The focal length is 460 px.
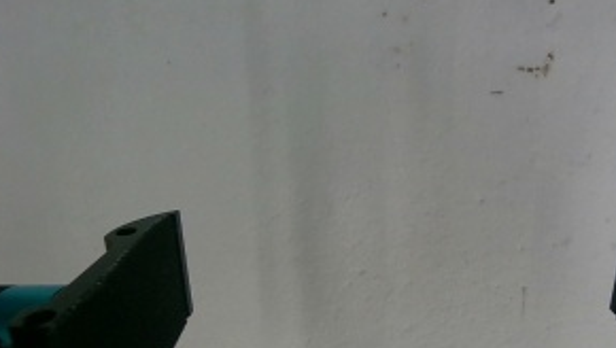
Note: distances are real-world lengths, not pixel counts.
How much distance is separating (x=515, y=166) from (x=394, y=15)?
0.073 m

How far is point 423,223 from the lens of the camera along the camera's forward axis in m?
0.178

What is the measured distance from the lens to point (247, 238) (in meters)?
0.179

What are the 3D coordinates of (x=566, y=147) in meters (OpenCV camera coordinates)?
(0.100, -0.010, 0.171)

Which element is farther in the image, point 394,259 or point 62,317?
point 394,259

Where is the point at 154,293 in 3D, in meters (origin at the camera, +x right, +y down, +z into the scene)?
(-0.029, 0.023, 0.088)

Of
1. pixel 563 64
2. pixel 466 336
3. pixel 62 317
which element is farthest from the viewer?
pixel 466 336

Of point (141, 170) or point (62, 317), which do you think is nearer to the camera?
point (62, 317)

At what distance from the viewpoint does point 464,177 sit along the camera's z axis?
17.4cm

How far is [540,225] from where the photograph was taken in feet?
0.582

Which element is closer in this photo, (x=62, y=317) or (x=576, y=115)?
(x=62, y=317)

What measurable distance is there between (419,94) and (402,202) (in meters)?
0.041

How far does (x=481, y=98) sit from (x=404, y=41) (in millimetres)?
36

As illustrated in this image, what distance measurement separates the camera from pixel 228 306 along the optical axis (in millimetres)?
185

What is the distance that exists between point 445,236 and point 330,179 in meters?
0.051

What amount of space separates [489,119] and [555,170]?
0.035 meters

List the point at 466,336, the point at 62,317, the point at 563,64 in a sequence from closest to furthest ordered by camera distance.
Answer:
1. the point at 62,317
2. the point at 563,64
3. the point at 466,336

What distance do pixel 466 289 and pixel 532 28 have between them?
4.08 inches

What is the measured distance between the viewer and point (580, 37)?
16.3cm

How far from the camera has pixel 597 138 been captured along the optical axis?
170 millimetres

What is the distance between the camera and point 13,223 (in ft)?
0.585

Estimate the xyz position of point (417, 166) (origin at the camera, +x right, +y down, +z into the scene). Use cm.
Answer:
(4.2, -0.3, 17.3)

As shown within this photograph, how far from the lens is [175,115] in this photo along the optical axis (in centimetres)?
17.0
